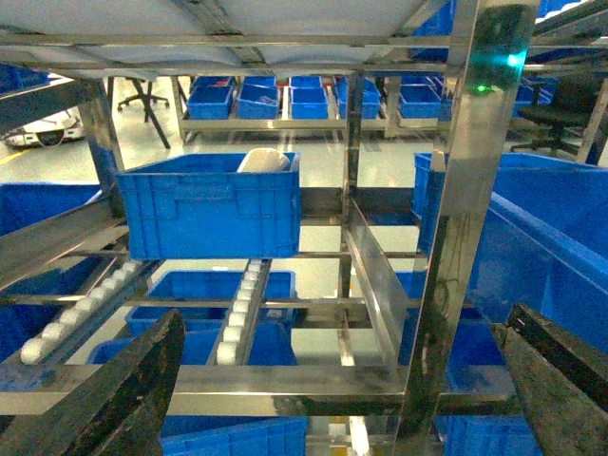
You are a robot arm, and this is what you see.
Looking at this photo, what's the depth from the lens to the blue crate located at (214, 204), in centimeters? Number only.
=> 67.0
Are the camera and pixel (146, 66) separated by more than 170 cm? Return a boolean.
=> False
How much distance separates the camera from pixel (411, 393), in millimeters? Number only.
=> 392
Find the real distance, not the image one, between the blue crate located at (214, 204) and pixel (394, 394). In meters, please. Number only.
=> 0.434
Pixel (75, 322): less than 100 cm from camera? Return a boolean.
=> True
